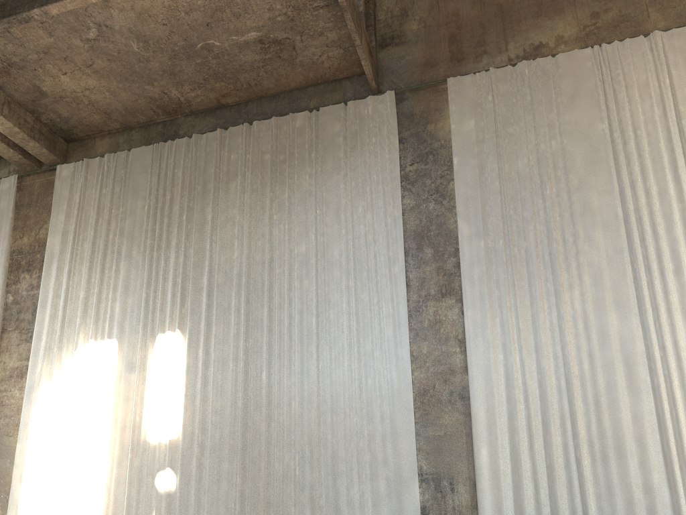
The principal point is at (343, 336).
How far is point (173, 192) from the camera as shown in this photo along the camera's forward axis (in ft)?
39.3

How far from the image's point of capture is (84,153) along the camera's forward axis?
1322 centimetres

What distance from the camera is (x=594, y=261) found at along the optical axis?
9075 mm

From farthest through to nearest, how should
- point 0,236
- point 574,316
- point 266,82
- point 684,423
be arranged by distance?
point 0,236, point 266,82, point 574,316, point 684,423

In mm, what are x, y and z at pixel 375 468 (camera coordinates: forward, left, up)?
(9199, -508, -2048)

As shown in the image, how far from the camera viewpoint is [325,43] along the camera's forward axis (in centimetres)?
1080

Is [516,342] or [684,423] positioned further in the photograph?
[516,342]

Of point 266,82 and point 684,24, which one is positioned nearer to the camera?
point 684,24

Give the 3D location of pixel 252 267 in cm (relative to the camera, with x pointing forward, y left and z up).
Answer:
(1094, 169, 129)

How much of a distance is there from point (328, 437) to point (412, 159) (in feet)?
17.1

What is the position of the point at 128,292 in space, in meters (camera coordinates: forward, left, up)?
(11.58, 4.22, 0.89)

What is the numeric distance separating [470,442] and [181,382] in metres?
5.25

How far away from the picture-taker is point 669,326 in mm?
8545

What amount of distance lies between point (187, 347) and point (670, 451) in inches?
313

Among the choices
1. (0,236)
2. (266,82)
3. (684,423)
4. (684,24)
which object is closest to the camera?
(684,423)

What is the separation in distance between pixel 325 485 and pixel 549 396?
146 inches

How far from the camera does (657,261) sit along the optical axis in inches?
348

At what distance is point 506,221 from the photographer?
9728mm

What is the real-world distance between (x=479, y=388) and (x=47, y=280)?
29.8 ft

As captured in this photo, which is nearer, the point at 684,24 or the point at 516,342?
the point at 516,342

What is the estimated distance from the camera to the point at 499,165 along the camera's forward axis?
1004cm

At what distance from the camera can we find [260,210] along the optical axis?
1118 centimetres

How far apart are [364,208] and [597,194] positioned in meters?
3.83
